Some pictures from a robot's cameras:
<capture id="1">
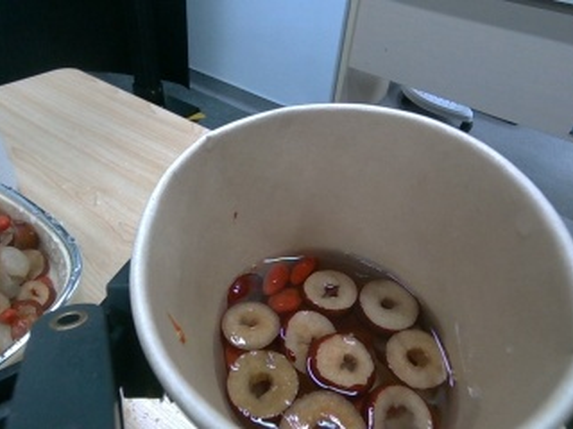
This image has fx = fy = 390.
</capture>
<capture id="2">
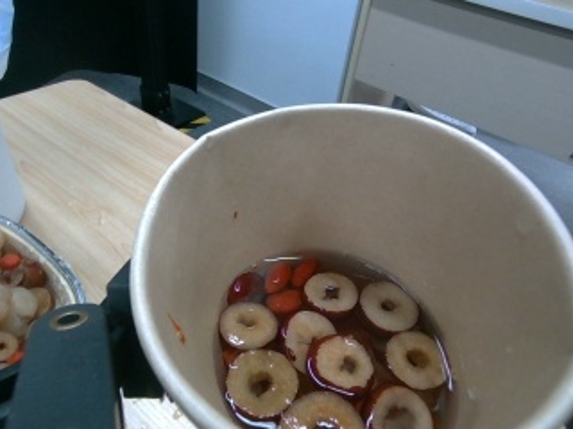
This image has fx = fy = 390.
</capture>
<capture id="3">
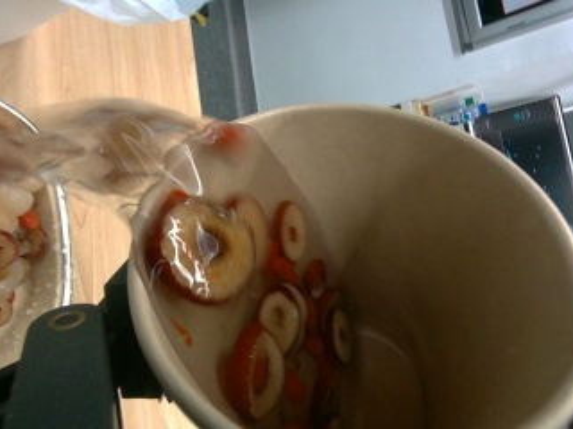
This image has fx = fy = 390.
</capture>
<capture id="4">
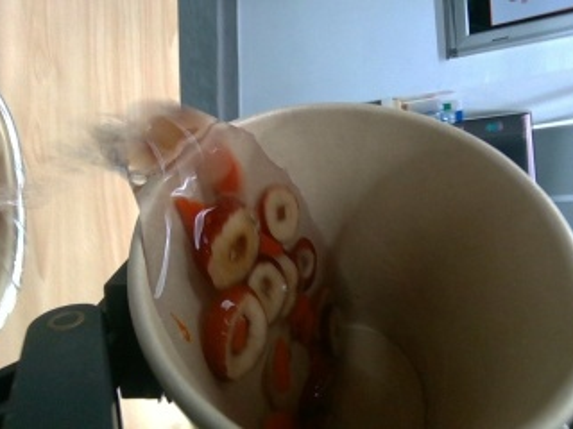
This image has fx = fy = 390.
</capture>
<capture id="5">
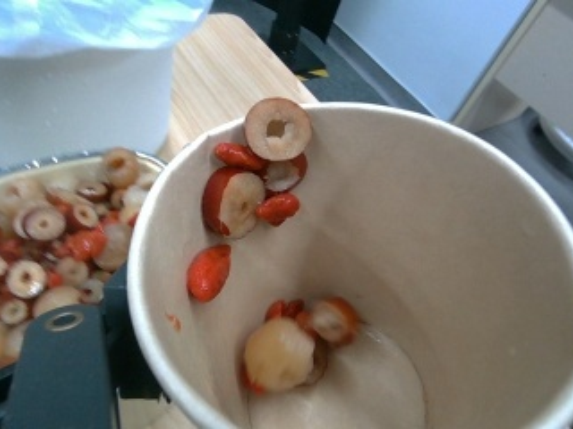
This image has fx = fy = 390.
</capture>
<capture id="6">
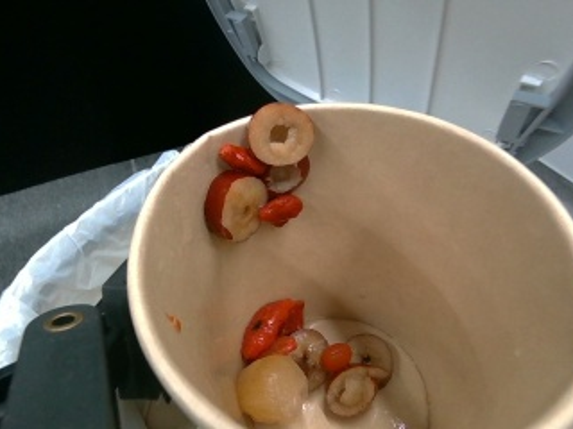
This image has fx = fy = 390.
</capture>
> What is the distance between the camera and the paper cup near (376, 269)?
14.2cm
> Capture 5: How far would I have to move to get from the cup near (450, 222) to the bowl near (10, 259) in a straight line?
19.3cm
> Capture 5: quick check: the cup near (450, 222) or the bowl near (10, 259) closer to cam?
the cup
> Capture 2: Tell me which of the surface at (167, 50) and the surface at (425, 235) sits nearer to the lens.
the surface at (425, 235)
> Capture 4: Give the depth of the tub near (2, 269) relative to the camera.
18.8cm
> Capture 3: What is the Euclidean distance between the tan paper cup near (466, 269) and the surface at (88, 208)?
34.7cm
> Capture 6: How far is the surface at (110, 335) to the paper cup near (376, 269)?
9.7cm
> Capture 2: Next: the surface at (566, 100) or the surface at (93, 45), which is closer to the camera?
the surface at (566, 100)
